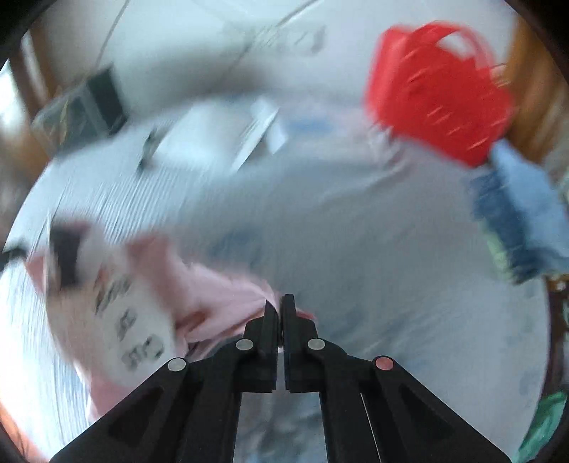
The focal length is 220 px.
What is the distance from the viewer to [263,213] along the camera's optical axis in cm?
26.6

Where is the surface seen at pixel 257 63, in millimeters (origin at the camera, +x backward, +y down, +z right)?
(-439, -474, -68)

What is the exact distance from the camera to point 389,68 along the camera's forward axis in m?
0.25

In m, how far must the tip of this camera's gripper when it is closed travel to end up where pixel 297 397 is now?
0.12

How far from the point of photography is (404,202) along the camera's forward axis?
28.5 centimetres

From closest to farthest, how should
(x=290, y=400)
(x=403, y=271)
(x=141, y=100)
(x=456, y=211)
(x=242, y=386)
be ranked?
(x=242, y=386) < (x=290, y=400) < (x=403, y=271) < (x=456, y=211) < (x=141, y=100)

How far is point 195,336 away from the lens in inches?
6.33

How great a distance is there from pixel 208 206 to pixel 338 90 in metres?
0.52

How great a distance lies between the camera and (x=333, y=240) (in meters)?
0.25

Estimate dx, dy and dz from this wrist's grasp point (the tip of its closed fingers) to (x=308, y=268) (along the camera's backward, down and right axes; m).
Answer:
(-0.106, -0.009, 0.026)

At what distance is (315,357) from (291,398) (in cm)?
14.4

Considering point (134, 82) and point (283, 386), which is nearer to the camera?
point (283, 386)

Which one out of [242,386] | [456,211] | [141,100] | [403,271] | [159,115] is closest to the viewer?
[242,386]

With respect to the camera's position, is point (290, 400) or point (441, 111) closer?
point (290, 400)

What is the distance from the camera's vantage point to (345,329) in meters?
0.20

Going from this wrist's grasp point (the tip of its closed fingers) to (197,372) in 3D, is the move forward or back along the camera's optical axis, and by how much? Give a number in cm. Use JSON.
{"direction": "back", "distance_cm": 6.5}

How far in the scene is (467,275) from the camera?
235 millimetres

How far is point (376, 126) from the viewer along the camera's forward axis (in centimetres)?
37.6

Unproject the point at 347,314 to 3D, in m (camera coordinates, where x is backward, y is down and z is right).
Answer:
(-0.212, 0.074, 0.066)

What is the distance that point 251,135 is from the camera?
33.4 centimetres

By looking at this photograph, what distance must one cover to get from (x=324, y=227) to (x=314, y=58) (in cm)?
49.2

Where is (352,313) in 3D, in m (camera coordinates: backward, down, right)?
(-0.212, 0.073, 0.072)

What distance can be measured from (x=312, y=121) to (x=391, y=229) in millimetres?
250

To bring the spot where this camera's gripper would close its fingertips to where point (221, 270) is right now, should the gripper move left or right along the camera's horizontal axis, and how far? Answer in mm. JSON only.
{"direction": "left", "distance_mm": 67}

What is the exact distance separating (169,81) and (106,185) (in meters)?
0.40

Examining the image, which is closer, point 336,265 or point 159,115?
point 336,265

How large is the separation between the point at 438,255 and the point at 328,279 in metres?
0.17
